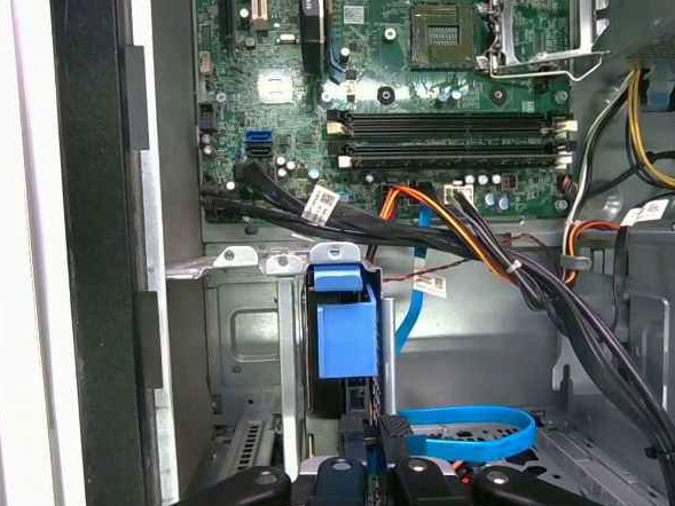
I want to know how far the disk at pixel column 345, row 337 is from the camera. Estimated at 16.0 centimetres.
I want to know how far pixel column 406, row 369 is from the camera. Estimated at 32.6 centimetres.
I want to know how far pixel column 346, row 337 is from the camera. Estimated at 16.0 centimetres.
